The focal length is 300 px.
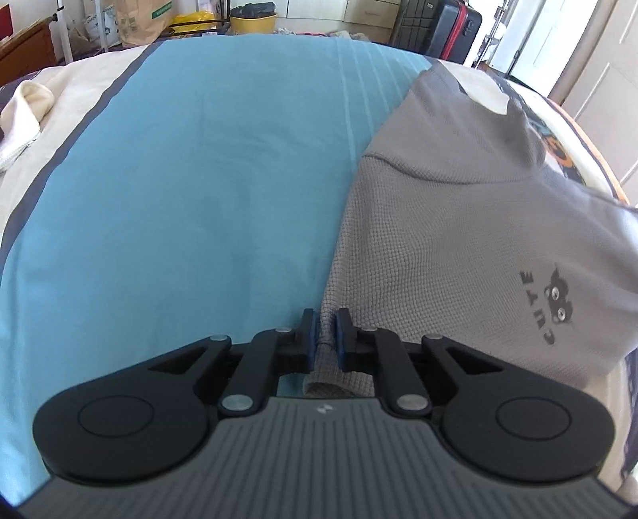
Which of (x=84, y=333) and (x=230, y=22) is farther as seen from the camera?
(x=230, y=22)

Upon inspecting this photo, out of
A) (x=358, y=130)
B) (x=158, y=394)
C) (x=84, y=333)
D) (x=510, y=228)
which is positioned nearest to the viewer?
(x=158, y=394)

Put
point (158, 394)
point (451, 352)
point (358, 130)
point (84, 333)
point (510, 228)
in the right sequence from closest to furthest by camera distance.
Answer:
point (158, 394)
point (451, 352)
point (84, 333)
point (510, 228)
point (358, 130)

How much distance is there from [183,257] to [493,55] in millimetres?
2907

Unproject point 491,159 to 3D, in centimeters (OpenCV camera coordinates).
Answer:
(17.3, -9.6, 26.4)

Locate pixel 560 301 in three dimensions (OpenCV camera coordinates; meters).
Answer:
(0.192, 0.040, 0.185)

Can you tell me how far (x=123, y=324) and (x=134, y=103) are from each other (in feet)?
0.91

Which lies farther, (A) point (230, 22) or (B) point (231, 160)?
(A) point (230, 22)

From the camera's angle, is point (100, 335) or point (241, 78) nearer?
point (100, 335)

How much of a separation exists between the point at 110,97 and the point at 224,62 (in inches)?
6.66

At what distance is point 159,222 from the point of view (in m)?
0.20

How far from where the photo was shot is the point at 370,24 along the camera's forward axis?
55.16 inches

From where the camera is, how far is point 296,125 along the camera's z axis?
0.905ft

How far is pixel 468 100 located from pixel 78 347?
49.5 centimetres

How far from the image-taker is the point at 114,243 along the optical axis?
0.18m

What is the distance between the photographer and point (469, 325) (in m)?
0.17

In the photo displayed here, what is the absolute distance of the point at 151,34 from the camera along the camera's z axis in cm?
91.8

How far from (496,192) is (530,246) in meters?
0.06

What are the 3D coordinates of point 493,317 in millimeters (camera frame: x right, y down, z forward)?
(112, 43, 172)

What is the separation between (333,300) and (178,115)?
0.845 ft

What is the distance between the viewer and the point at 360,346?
0.327ft

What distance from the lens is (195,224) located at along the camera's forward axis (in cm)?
20.1

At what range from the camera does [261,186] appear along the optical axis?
0.23m
